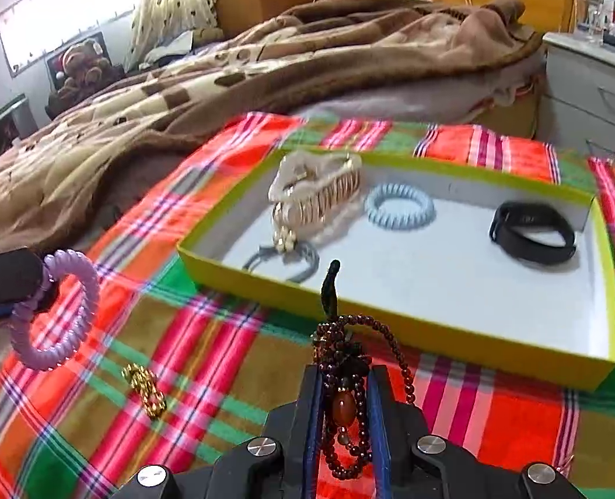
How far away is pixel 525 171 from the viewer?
287 mm

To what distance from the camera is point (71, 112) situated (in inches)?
50.31

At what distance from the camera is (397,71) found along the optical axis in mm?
581

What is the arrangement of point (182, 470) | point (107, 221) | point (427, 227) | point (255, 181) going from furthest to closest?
1. point (107, 221)
2. point (255, 181)
3. point (427, 227)
4. point (182, 470)

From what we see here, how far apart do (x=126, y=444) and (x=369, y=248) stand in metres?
0.208

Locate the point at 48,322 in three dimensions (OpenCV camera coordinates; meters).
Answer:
(-0.239, 0.058, 0.262)

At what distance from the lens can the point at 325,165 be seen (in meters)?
0.298

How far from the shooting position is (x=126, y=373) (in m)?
0.209

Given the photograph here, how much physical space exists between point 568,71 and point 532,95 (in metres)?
0.137

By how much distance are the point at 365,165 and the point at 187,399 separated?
0.228 m

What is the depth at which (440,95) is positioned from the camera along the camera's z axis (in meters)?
0.606

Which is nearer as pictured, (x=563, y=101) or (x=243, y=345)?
(x=243, y=345)

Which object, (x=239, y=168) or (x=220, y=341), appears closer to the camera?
(x=220, y=341)

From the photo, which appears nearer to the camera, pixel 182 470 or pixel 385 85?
pixel 182 470

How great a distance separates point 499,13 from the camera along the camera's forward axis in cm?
68.1

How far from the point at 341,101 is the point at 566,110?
583mm

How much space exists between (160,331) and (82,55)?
238.6 cm

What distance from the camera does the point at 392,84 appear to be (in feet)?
1.911

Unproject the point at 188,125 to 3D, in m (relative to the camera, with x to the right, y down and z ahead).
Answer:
(-0.200, -0.210, 0.555)

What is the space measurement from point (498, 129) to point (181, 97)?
0.774 m

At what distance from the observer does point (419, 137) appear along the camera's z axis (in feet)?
1.163

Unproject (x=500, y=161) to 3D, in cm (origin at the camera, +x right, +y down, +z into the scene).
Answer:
(18.3, -8.9, 30.4)

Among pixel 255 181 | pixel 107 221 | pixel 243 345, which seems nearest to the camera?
pixel 243 345
